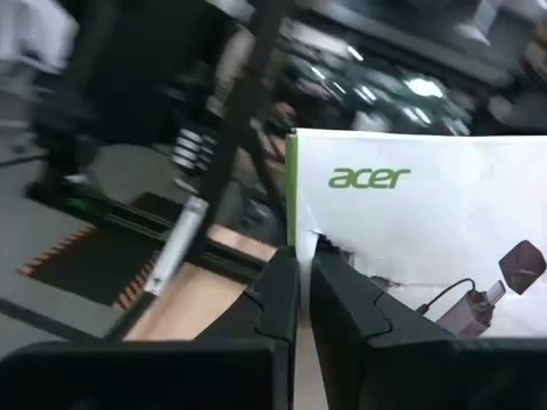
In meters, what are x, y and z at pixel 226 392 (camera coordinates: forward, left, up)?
(0.036, 0.005, -0.018)

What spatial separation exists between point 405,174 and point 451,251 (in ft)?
0.091

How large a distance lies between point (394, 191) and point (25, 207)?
2561 millimetres

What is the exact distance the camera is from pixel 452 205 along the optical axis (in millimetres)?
104

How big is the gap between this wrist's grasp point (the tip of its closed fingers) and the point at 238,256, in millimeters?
528

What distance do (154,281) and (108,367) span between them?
49.0 cm

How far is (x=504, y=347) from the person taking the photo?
0.115 feet

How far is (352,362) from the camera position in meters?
0.064

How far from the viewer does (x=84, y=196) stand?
1.992 ft

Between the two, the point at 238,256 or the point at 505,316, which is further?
the point at 238,256

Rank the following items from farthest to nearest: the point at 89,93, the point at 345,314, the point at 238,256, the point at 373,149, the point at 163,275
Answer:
the point at 238,256, the point at 89,93, the point at 163,275, the point at 373,149, the point at 345,314

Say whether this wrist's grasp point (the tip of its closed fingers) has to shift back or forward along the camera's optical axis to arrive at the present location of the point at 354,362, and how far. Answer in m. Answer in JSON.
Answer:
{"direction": "back", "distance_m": 0.047}

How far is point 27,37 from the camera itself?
2.669 metres

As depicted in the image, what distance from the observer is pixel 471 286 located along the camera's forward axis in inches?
4.34

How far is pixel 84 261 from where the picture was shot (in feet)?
5.996

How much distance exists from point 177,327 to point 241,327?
0.412m

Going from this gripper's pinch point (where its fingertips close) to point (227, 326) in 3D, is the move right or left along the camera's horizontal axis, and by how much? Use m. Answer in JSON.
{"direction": "left", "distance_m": 0.018}

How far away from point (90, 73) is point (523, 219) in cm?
58.2

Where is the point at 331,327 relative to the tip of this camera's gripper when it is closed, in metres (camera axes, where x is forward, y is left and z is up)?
(-0.032, -0.001, -0.008)

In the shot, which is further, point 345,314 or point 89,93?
point 89,93

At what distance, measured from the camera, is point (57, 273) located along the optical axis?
167.0 cm

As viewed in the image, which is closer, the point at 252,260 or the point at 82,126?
the point at 82,126

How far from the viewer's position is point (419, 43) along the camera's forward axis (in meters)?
3.721

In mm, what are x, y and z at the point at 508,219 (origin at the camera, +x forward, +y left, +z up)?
(106, -68, -4)

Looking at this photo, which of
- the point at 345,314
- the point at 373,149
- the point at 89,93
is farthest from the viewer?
the point at 89,93

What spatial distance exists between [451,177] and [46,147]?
24.14 inches

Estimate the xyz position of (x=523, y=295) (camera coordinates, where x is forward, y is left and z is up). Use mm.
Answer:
(111, -76, -27)
